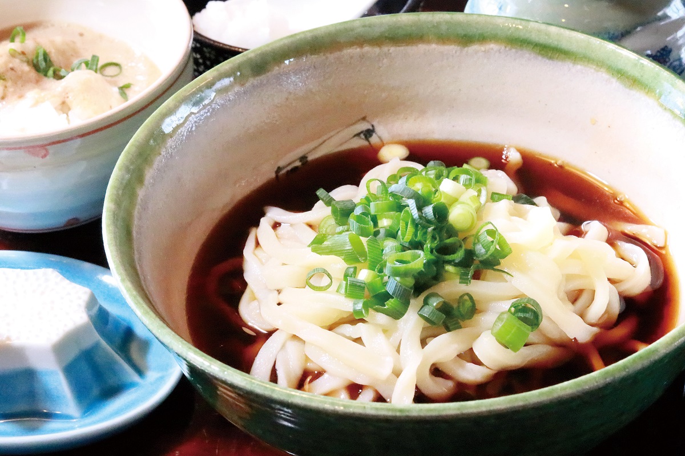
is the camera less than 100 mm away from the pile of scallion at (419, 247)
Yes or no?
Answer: no
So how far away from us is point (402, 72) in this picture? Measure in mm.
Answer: 305 mm
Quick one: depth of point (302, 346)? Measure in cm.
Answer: 25.3 cm
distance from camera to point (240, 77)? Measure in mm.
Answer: 280 mm
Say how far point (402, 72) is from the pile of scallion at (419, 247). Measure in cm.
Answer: 7.9 cm
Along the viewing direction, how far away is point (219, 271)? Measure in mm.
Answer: 278 mm
